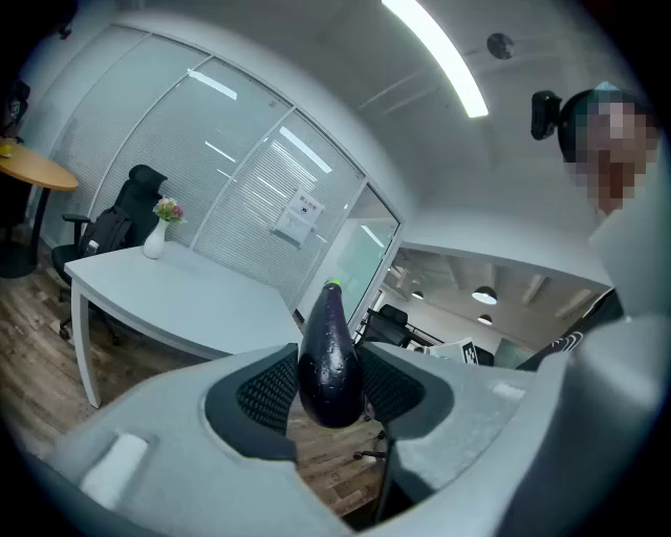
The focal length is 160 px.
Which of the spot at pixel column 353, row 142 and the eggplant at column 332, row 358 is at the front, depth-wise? The eggplant at column 332, row 358.
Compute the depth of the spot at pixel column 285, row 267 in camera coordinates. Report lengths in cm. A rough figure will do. ~152 cm.
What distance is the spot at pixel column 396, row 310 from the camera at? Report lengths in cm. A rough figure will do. ~179 cm.
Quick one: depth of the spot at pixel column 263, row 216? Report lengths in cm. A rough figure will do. ~131 cm.
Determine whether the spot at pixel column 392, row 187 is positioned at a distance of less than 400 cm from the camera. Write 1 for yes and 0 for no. 1
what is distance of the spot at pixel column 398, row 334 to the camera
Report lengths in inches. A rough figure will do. ~66 in.
